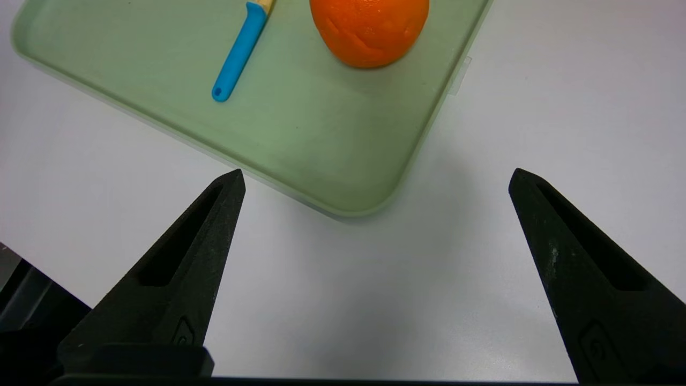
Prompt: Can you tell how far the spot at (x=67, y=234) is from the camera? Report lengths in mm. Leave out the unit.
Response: 272

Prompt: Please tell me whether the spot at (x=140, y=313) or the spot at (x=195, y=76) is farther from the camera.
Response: spot at (x=195, y=76)

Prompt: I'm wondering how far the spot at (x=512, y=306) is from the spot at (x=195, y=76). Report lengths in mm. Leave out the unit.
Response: 281

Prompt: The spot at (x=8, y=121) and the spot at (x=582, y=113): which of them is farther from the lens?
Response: spot at (x=8, y=121)

